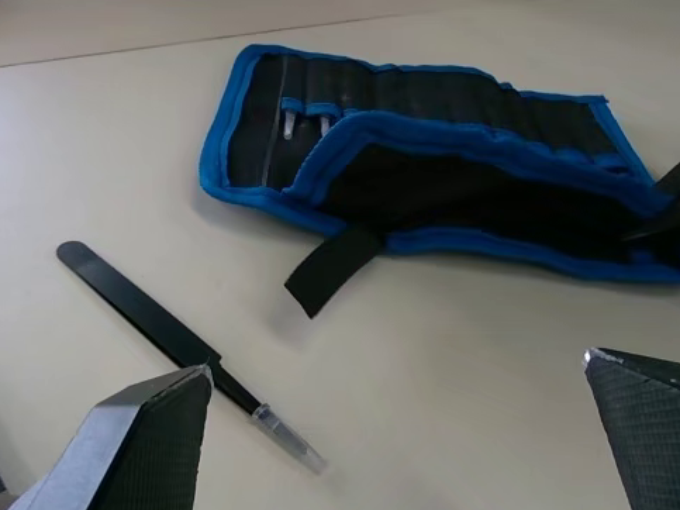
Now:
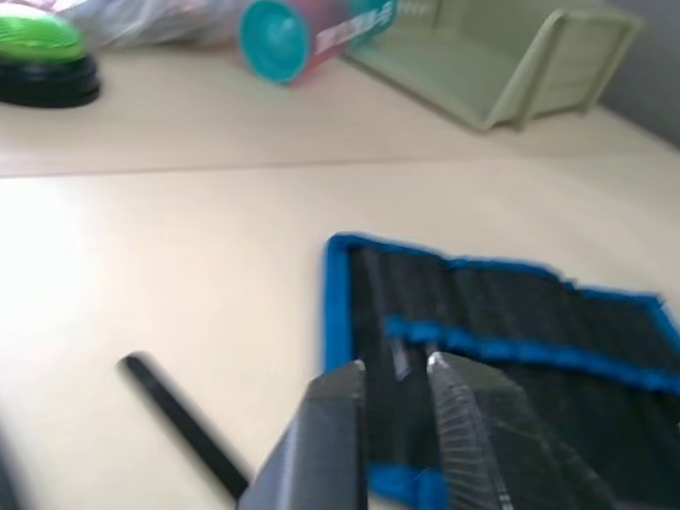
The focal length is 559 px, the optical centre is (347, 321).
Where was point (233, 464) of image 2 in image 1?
[191, 344]
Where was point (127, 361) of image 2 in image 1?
[57, 253]
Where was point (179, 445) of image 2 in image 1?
[125, 330]
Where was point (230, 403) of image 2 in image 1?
[179, 283]
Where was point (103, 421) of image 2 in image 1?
[37, 314]
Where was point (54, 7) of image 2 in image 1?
out of view
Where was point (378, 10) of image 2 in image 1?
out of view
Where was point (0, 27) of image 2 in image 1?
out of view
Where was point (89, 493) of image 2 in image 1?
[27, 386]
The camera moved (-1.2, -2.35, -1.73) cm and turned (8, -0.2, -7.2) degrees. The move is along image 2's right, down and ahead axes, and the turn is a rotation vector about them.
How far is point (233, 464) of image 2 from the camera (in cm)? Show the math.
Match in image 1: (191, 344)
Lens distortion: small
Without the rotation = (191, 344) rotated by (-8, 0.2, 7.2) degrees = (184, 403)
Parallax in y = 403 - 464 = -61 px
Pixels from centre = 403 - 321 = 82 px
Depth = (focal length * move down - pixels from centre * move ahead) / parallax = (559 * (-2.35) - 82 * (-1.73)) / (-61) = (-1313.65 - (-141.86)) / (-61) = -1171.79 / (-61) = 19.2 cm
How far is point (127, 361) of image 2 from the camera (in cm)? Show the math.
Match in image 1: (57, 253)
Lens distortion: small
Without the rotation = (57, 253) rotated by (-8, 0.2, 7.2) degrees = (69, 296)
Parallax in y = 296 - 361 = -65 px
Pixels from centre = 296 - 321 = -25 px
Depth = (focal length * move down - pixels from centre * move ahead) / parallax = (559 * (-2.35) - (-25) * (-1.73)) / (-65) = (-1313.65 - 43.25) / (-65) = -1356.9 / (-65) = 20.9 cm
